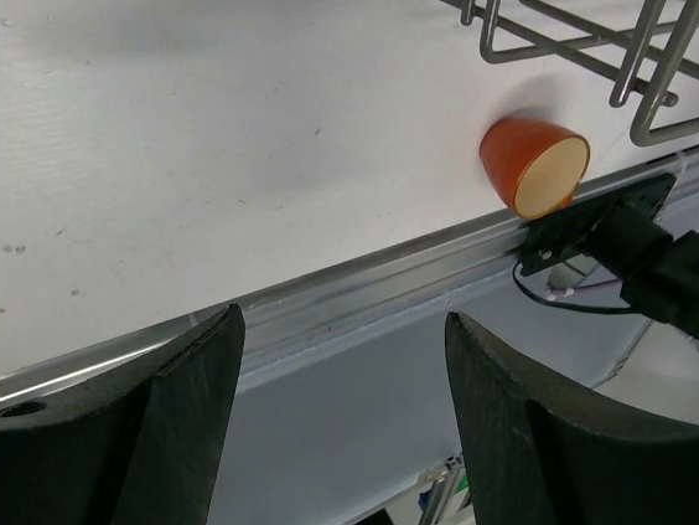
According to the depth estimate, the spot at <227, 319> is 135 millimetres from the camera.
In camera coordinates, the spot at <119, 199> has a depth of 249 millimetres.
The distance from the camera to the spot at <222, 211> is 283 millimetres.
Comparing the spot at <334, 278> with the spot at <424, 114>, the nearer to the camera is the spot at <424, 114>.
